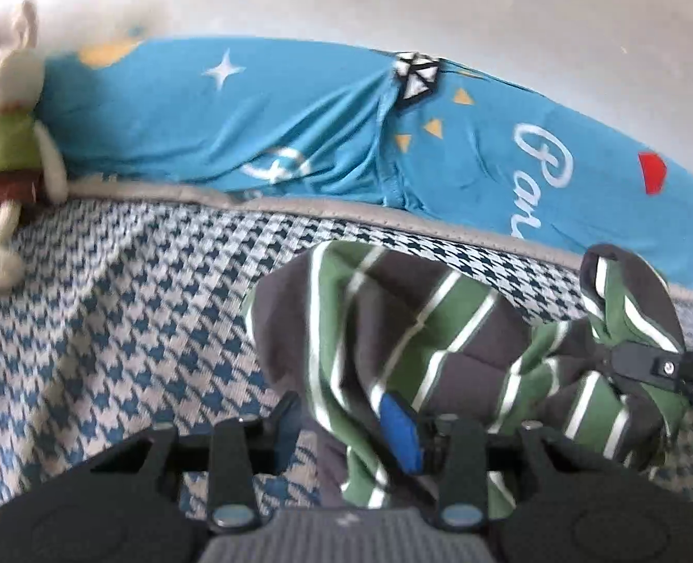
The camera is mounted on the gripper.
Camera-to-striped garment at <422, 333> range? Use a full sentence. -> From the viewpoint of this photo, the striped garment at <422, 333> is 214 mm away.
Tell me whether the blue bedding at <298, 125> is closer to the camera than the houndstooth bed cover at <95, 348>. True or false? -> False.
Which one's further back, pixel <280, 68> or pixel <205, 370>? Use a full sentence. -> Of pixel <280, 68> and pixel <205, 370>, the camera is farther from pixel <280, 68>.
What's the depth to pixel <350, 334>? Tell me briefly. -> From the lens, pixel <350, 334> is about 198 mm away.
Say the depth of pixel <290, 285>. Use a full sentence. -> The estimated depth of pixel <290, 285> from the camera is 212 mm.
